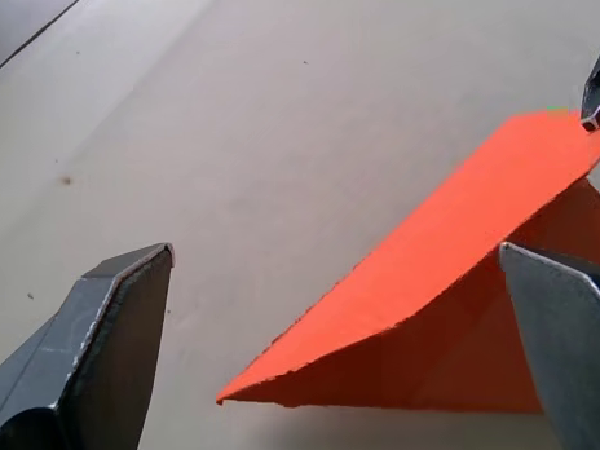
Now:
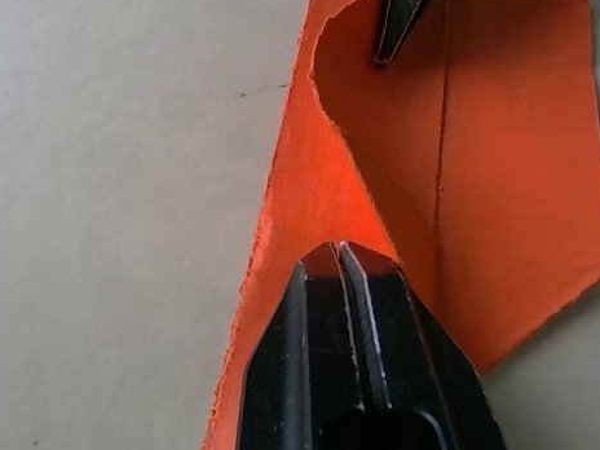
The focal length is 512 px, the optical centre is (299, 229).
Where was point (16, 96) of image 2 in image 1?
[300, 173]
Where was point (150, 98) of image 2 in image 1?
[386, 205]
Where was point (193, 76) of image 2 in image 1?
[415, 201]
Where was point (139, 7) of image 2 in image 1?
[386, 143]
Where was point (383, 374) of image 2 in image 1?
on the gripper
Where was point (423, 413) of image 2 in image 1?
on the gripper
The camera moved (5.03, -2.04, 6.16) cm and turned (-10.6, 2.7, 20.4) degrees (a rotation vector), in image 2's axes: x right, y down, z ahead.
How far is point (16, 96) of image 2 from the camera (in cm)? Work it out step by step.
Same point in image 1: (300, 173)
Lens distortion: small
Without the rotation = (300, 173) rotated by (10.6, -2.7, -20.4) degrees = (238, 84)
Parallax in x = 238 - 16 = 222 px
Pixels from centre = 238 - 299 = -61 px
Depth = (focal length * move right - pixels from centre * move ahead) / parallax = (512 * 5.03 - (-61) * 6.16) / 222 = (2575.36 - (-375.76)) / 222 = 2951.12 / 222 = 13.3 cm
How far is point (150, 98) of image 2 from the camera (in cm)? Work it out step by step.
Same point in image 1: (386, 205)
Lens distortion: small
Without the rotation = (386, 205) rotated by (10.6, -2.7, -20.4) degrees = (333, 85)
Parallax in x = 333 - 150 = 183 px
Pixels from centre = 333 - 299 = 34 px
Depth = (focal length * move right - pixels from centre * move ahead) / parallax = (512 * 5.03 - 34 * 6.16) / 183 = (2575.36 - 209.44) / 183 = 2365.92 / 183 = 12.9 cm
